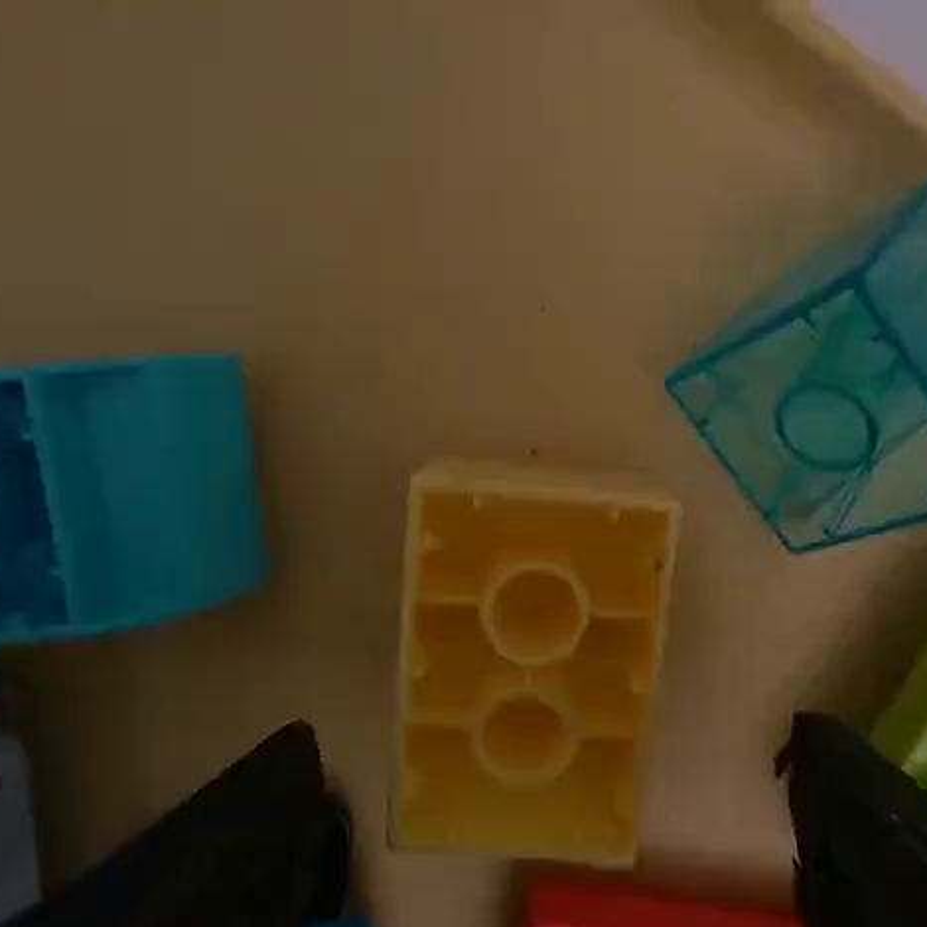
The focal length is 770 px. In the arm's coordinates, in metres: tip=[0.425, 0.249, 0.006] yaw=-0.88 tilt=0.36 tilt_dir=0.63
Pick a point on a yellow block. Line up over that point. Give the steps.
Yellow block: pixel (523, 809)
Going straight down, the gripper lands at: (558, 752)
Gap right in the image: about -0.005 m
Gap up in the image: about -0.008 m
Image right, in the arm's axes = (cos(yaw), sin(yaw)) = (cos(-0.88), sin(-0.88)) = (0.637, -0.771)
Image up, in the arm's axes = (-sin(yaw), cos(yaw)) = (0.771, 0.637)
Move = gap right * image right + gap up * image up = -0.005 * (0.637, -0.771) + (-0.008) * (0.771, 0.637) = (-0.009, -0.001) m
Target = tip + move = (0.425, 0.249) + (-0.009, -0.001) = (0.416, 0.248) m
Distance to move = sqrt((-0.009)^2 + (-0.001)^2) = 0.009 m
Already lined up (within 0.02 m)? 0.009 < 0.02, so yes
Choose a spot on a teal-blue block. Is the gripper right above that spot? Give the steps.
Teal-blue block: pixel (154, 494)
Going straight down, the gripper lands at: (558, 752)
Gap right in the image: about -0.049 m
Gap up in the image: about 0.034 m
Image right, in the arm's axes = (cos(yaw), sin(yaw)) = (cos(-0.88), sin(-0.88)) = (0.637, -0.771)
Image up, in the arm's axes = (-sin(yaw), cos(yaw)) = (0.771, 0.637)
Move = gap right * image right + gap up * image up = -0.049 * (0.637, -0.771) + 0.034 * (0.771, 0.637) = (-0.005, 0.059) m
Target = tip + move = (0.425, 0.249) + (-0.005, 0.059) = (0.420, 0.308) m
Distance to move = sqrt((-0.005)^2 + 0.059^2) = 0.059 m
Lined up (within 0.02 m)? 0.059 >= 0.02, so no
